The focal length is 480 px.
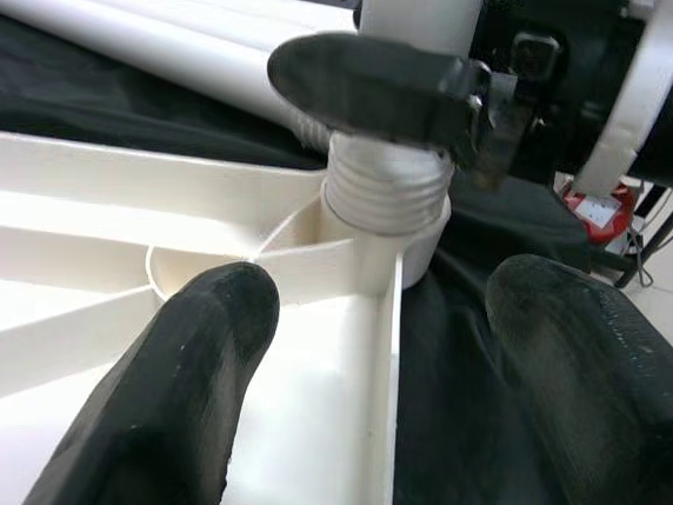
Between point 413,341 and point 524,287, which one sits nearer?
point 524,287

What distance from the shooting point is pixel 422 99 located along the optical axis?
123 millimetres

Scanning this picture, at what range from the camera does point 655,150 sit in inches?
4.97

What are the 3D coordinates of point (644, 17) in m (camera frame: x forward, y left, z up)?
(0.113, -0.074, 0.057)

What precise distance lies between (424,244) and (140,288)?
0.106 meters

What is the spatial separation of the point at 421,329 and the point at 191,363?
139mm

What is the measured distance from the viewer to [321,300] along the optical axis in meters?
0.196

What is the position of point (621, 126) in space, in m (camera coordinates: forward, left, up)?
(0.120, -0.073, 0.032)

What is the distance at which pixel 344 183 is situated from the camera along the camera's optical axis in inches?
6.79

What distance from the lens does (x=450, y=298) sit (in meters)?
0.207

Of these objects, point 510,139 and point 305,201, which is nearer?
point 510,139

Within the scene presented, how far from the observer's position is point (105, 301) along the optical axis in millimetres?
160

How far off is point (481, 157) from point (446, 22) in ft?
0.122

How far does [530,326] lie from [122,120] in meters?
0.256

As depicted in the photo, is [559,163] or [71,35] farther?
[71,35]

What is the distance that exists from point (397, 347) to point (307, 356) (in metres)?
0.041

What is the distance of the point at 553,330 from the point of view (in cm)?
7.4

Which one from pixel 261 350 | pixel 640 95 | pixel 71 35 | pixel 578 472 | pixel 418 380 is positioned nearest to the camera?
pixel 578 472

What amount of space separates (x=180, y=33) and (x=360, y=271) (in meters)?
0.197

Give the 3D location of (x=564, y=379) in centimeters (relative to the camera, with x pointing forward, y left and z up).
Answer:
(7.1, -3.4, -1.9)

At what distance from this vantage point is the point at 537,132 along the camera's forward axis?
0.133 metres

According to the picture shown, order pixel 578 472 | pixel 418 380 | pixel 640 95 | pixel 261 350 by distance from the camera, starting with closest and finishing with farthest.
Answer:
pixel 578 472
pixel 261 350
pixel 640 95
pixel 418 380

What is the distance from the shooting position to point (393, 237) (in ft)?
0.590
